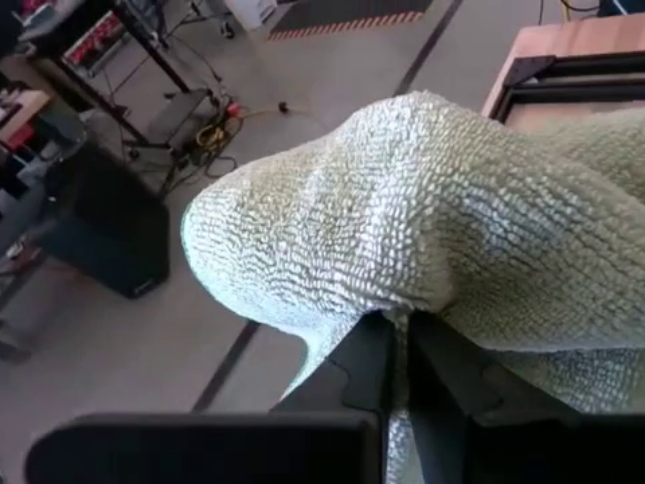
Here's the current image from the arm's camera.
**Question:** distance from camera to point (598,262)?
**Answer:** 0.09 m

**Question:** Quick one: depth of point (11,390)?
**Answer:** 2.47 m

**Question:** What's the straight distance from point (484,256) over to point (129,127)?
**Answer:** 3.40 m

